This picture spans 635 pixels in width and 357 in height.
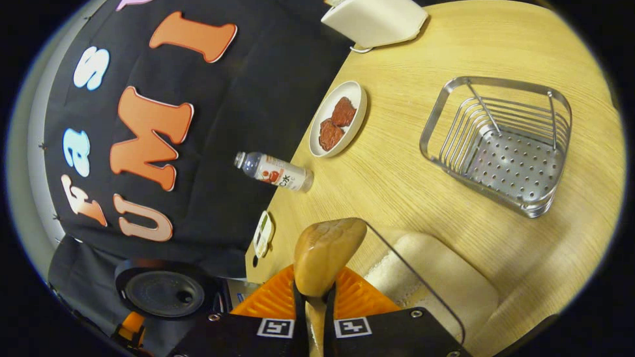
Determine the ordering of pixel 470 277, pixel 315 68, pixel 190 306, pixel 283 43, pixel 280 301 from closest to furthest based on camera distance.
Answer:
1. pixel 280 301
2. pixel 470 277
3. pixel 190 306
4. pixel 283 43
5. pixel 315 68

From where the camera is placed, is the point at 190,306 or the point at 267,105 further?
the point at 267,105

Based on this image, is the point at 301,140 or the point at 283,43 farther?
the point at 301,140

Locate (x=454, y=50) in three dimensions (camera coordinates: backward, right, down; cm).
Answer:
(-21.6, 22.3, -22.8)

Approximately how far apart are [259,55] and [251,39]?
0.071 metres

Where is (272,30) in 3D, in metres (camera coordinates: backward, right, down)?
(-0.505, -0.142, -0.543)

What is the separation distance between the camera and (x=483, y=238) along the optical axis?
14.8 centimetres

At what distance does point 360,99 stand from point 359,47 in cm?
30.0

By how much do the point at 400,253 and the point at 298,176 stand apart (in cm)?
32.9

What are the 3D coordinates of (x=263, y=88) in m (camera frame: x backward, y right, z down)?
(-0.606, -0.174, -0.330)

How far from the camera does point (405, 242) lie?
224 millimetres

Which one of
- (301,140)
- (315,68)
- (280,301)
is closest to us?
(280,301)

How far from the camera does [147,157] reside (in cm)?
57.6

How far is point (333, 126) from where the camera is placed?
494mm

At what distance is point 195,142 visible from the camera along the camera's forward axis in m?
0.624

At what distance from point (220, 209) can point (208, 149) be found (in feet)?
0.992

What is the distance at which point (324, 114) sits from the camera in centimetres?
54.9

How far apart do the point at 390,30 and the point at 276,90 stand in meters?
0.436

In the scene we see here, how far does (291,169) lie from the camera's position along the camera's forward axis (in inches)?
19.33

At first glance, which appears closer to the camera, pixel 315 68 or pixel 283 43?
pixel 283 43

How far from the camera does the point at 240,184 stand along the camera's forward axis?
76.2 cm

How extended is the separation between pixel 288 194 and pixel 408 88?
502 mm

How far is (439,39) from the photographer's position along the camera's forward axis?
0.809ft
